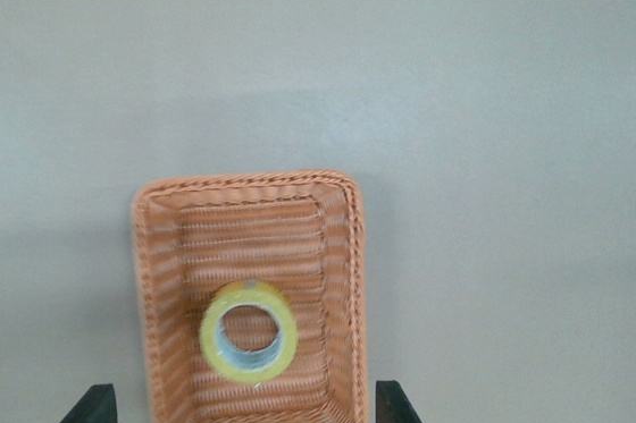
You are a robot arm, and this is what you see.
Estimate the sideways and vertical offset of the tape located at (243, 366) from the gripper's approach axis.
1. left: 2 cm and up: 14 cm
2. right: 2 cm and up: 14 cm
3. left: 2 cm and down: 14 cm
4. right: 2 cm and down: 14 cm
3
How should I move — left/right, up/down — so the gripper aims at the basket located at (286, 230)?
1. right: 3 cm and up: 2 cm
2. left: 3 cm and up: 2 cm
1
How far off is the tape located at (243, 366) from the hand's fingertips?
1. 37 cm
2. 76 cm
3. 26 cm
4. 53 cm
1
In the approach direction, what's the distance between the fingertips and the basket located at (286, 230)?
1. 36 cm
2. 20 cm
1
